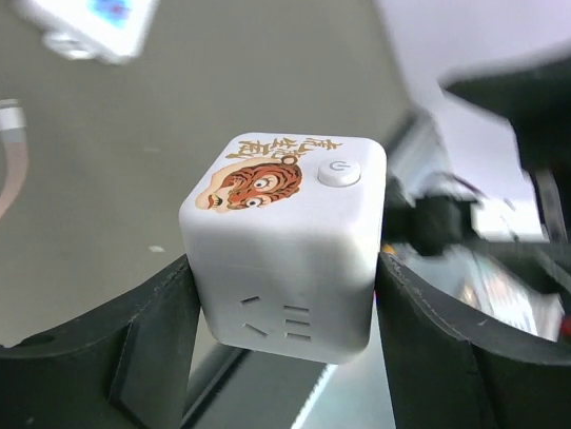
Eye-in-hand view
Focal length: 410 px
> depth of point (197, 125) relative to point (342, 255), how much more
303 mm
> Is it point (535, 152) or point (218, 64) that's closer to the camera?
point (535, 152)
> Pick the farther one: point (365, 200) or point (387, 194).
point (387, 194)
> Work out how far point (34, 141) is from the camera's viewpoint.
301 mm
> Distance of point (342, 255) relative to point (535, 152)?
218 mm
